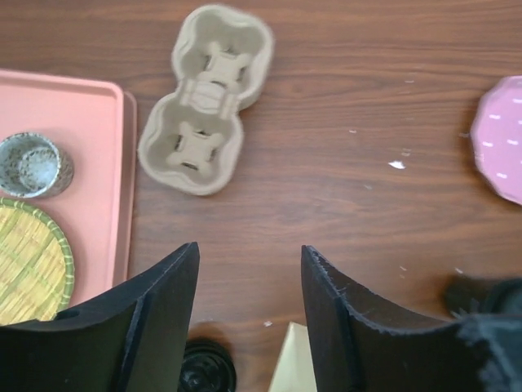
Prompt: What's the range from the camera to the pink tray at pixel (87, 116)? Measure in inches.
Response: Approximately 15.5 in.

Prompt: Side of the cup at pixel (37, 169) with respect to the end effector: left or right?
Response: Left.

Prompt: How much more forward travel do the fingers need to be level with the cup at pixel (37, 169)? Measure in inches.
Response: Approximately 7.7 in.

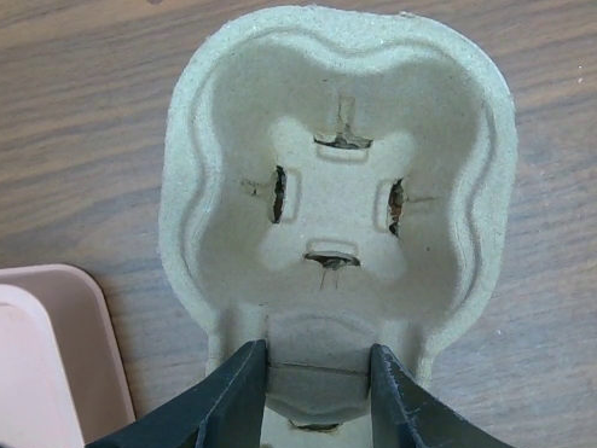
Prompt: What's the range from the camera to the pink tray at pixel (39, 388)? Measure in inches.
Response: Approximately 8.4 in.

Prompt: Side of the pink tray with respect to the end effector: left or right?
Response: Left.

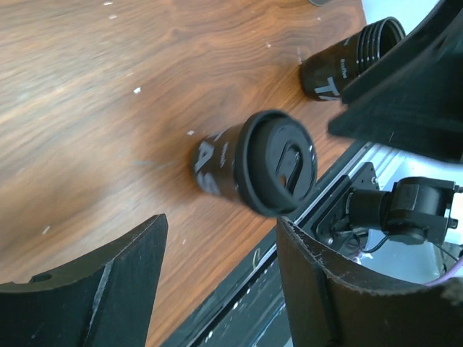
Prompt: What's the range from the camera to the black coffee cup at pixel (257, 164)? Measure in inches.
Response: Approximately 7.9 in.

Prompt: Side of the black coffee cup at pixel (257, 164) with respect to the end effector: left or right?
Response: Right.

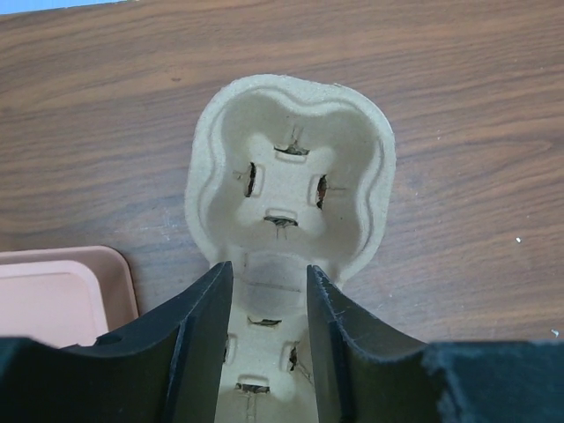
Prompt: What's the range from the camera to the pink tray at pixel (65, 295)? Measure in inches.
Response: Approximately 8.8 in.

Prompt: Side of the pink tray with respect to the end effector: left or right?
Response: Left.

